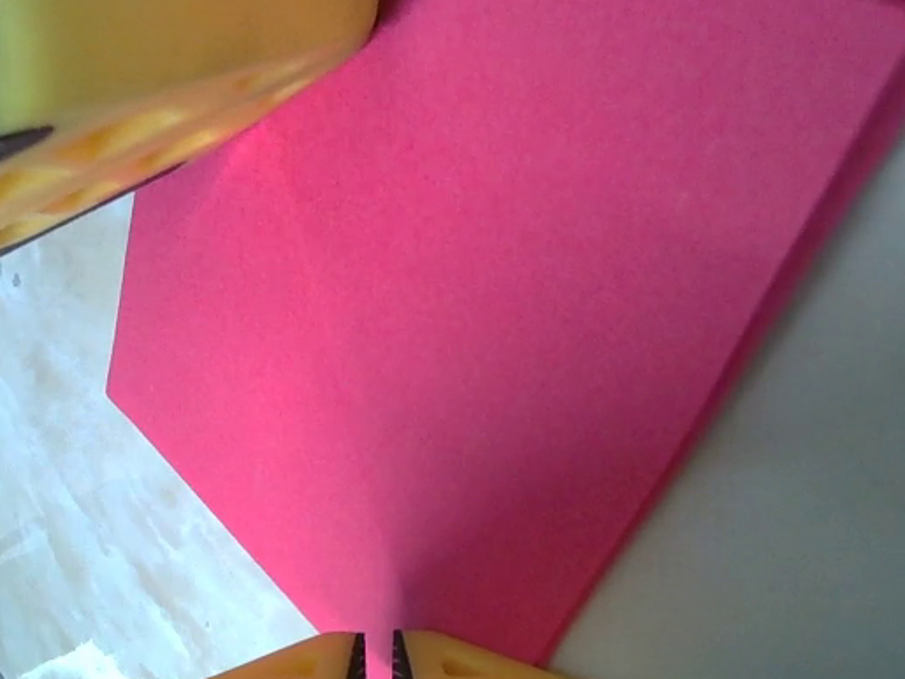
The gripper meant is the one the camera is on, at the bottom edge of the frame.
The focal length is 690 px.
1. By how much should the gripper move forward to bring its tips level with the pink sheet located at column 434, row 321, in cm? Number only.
0.5
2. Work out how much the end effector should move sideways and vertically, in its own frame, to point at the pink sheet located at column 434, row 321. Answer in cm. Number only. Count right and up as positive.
0.6, 4.7
